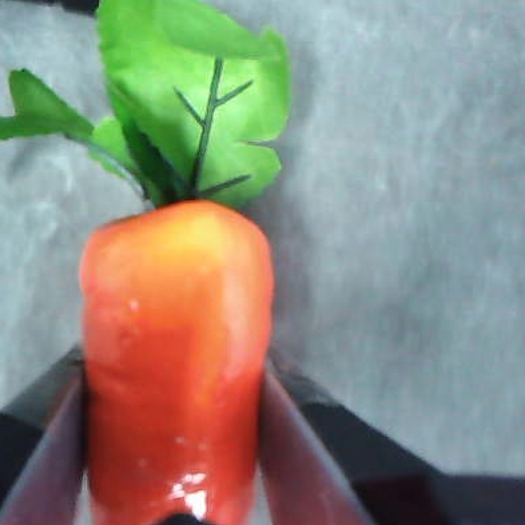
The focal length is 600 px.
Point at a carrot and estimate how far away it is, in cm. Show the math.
Pixel: (177, 278)
Opposite edges: (173, 204), (186, 511)
Apparent span = √((186 - 173)² + (511 - 204)²) = 307 px
True span ≈ 5.4 cm
Distance from the camera = focal length · true span / apparent span = 600 · 5.4 / 307 = 10.6 cm
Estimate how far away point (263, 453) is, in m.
0.120
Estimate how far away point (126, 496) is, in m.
0.106
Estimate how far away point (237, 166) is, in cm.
13.1
